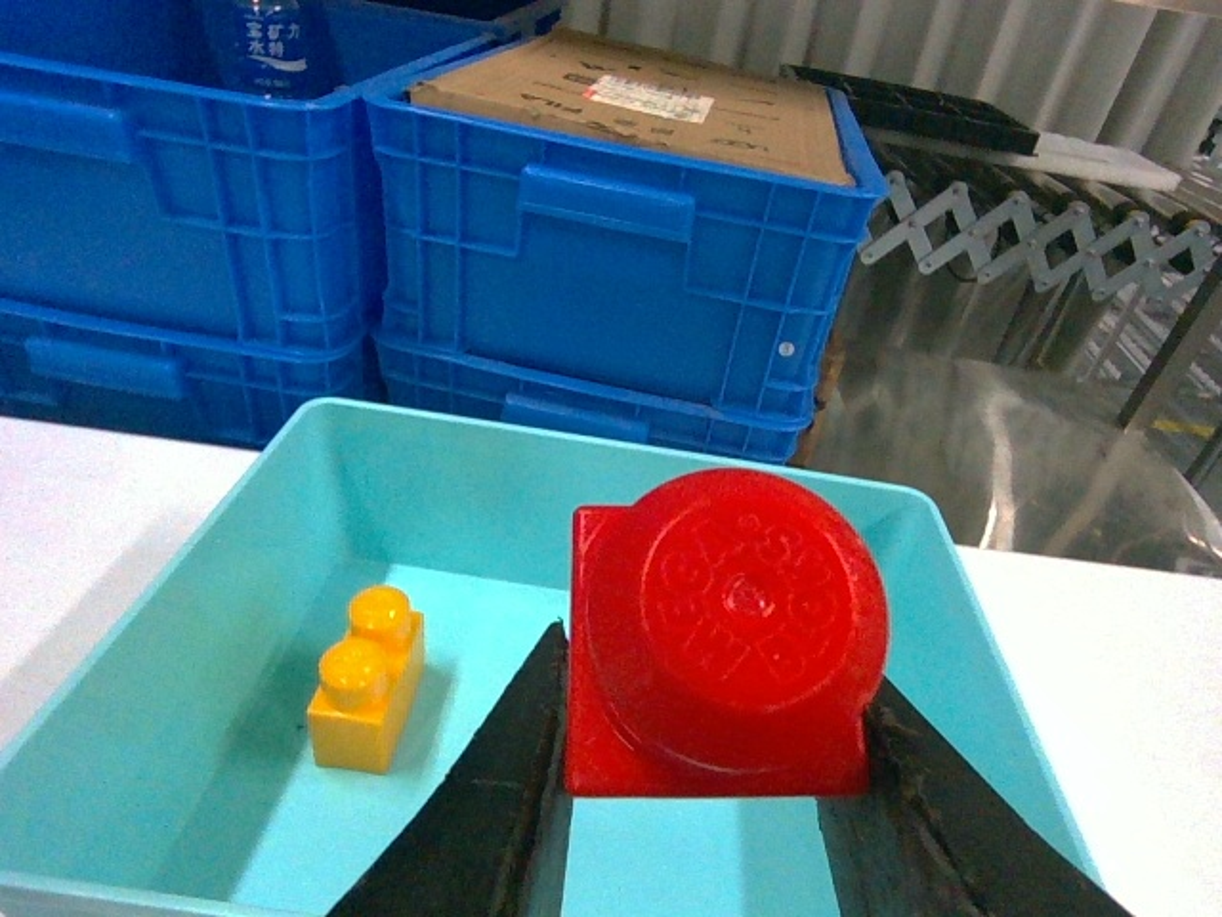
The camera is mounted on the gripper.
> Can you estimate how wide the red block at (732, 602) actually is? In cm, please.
3.2 cm
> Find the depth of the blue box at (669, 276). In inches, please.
18.9 in
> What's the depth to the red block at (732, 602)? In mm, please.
71 mm
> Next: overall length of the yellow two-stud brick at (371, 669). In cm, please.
7.5 cm
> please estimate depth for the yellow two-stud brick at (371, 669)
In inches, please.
11.7 in
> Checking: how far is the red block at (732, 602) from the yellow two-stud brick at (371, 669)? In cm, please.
25.8 cm
